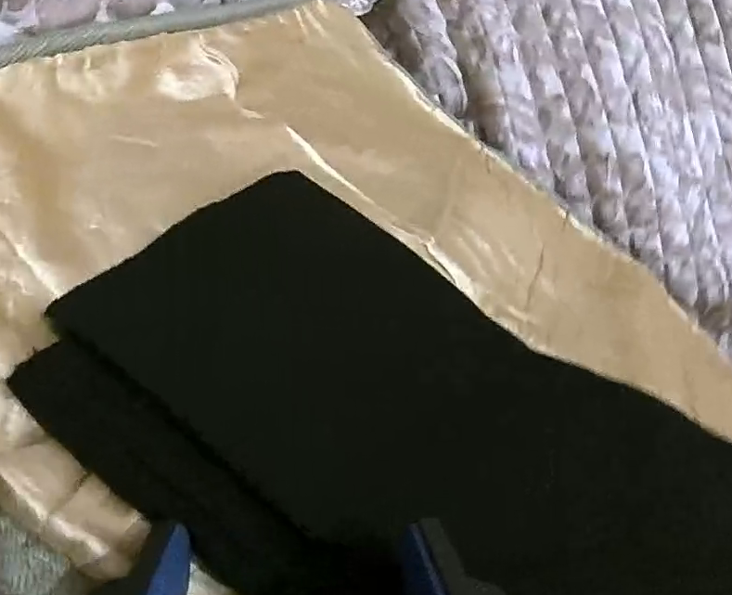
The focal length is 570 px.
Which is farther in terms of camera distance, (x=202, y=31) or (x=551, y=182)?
(x=551, y=182)

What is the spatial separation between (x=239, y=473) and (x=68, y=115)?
157mm

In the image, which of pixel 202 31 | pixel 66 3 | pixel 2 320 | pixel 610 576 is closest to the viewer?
pixel 2 320

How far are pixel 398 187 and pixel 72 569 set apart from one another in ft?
0.857

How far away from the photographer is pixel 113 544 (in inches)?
3.76

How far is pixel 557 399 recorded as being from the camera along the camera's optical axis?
0.720 ft

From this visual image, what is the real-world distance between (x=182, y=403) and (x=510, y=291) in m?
0.224

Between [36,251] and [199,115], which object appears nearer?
[36,251]

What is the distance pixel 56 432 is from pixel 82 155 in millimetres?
116

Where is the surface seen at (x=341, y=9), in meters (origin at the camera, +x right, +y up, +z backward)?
(-0.013, 0.241, -0.432)

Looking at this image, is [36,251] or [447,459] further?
[447,459]

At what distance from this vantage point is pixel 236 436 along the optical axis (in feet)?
0.422

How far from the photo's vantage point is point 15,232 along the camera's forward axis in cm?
13.6

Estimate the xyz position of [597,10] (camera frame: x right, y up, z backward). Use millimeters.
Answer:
(227, 279, -466)

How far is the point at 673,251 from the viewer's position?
0.502 meters

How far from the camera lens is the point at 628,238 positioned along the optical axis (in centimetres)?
51.0

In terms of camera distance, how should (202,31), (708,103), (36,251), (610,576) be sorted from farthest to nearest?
(708,103) > (202,31) > (610,576) > (36,251)

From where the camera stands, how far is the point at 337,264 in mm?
208

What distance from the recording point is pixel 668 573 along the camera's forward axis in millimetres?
174

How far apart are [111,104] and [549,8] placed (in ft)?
1.394

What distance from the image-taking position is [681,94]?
1.563 ft

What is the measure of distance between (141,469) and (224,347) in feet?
0.148

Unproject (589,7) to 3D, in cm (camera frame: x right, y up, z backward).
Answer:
(21.9, 28.1, -46.6)
